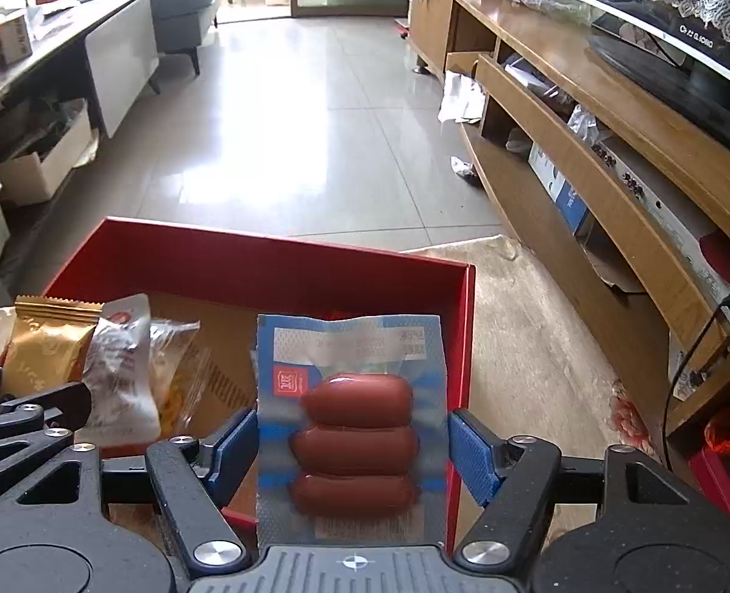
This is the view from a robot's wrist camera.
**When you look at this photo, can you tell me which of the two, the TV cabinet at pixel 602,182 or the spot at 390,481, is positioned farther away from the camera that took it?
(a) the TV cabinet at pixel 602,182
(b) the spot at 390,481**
(a) the TV cabinet at pixel 602,182

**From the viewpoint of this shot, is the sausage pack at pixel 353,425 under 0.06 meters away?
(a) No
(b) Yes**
(a) No

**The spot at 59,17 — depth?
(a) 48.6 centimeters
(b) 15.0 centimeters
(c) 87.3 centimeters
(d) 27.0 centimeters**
(c) 87.3 centimeters

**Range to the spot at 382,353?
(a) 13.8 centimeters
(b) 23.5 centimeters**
(a) 13.8 centimeters

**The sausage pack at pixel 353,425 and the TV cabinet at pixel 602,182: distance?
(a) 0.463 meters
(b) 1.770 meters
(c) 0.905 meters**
(a) 0.463 meters

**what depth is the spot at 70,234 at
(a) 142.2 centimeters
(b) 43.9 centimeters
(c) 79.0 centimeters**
(c) 79.0 centimeters

